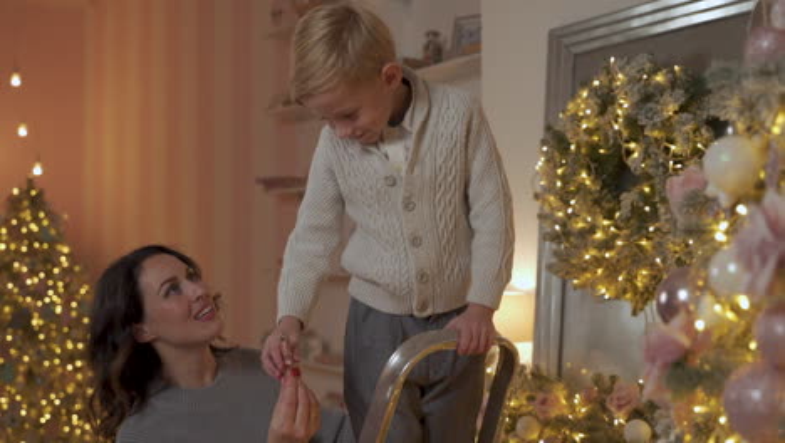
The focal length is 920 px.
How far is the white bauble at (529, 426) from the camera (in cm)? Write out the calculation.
Opposite edges: (515, 427), (541, 427)
Physical size ≈ 7.3 cm
Size in pixels = 541 − 515 = 26 px
Distance = focal length × physical size / size in pixels = 920 × 7.3 / 26 = 258.3 cm
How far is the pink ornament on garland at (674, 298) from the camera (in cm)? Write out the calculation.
Opposite edges: (692, 274), (656, 314)
Physical size ≈ 4.2 cm
Size in pixels = √((692 − 656)² + (314 − 274)²) = 54 px
Distance = focal length × physical size / size in pixels = 920 × 4.2 / 54 = 71.6 cm
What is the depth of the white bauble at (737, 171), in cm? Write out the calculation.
Opposite edges: (729, 134), (729, 207)
Physical size ≈ 5.3 cm
Size in pixels = 207 − 134 = 73 px
Distance = focal length × physical size / size in pixels = 920 × 5.3 / 73 = 66.8 cm
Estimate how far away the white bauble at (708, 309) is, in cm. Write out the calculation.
Opposite edges: (706, 293), (706, 328)
Physical size ≈ 2.7 cm
Size in pixels = 328 − 293 = 35 px
Distance = focal length × physical size / size in pixels = 920 × 2.7 / 35 = 71.0 cm
